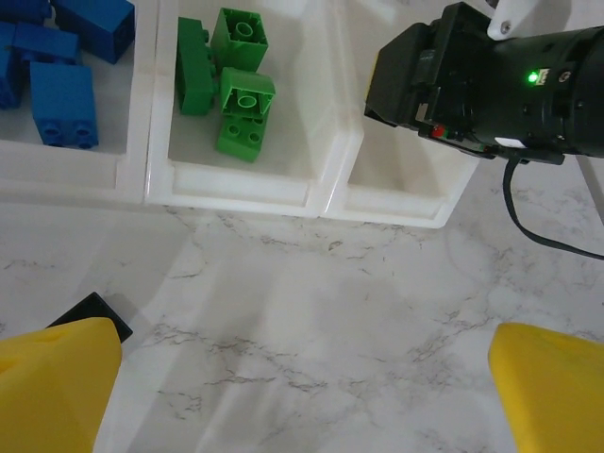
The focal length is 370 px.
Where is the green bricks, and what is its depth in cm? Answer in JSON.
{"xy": [231, 80], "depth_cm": 24.6}
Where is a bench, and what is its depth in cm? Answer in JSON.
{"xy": [311, 283], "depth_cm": 28.4}
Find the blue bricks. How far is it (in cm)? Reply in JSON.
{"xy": [57, 94], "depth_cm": 21.7}
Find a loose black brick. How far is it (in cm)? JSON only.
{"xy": [94, 307], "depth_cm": 20.0}
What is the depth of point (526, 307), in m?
0.375
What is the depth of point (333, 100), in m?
0.248
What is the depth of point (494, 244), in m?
0.384
